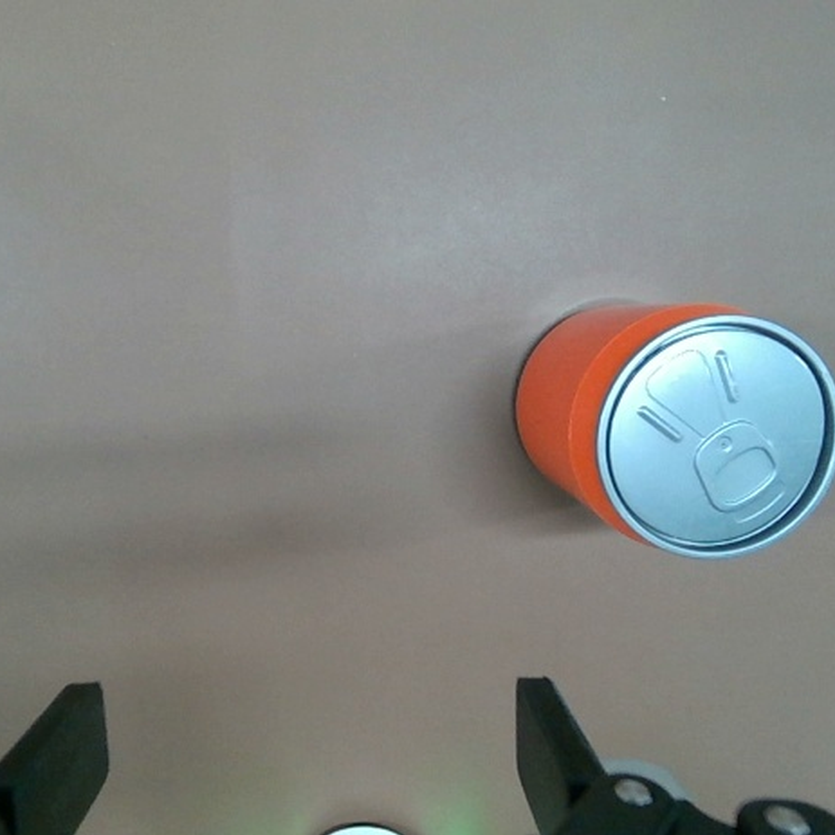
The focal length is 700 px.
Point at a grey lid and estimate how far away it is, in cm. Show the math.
Position in the image: (720, 431)
Opposite edges: (720, 316), (720, 556)
Apparent size = 556 - 316 = 240 px
True size: about 16.3 cm
Depth = focal length * true size / apparent size = 700 * 16.3 / 240 = 47.5 cm
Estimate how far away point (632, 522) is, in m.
0.473
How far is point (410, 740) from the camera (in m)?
0.727
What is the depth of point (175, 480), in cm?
67.8
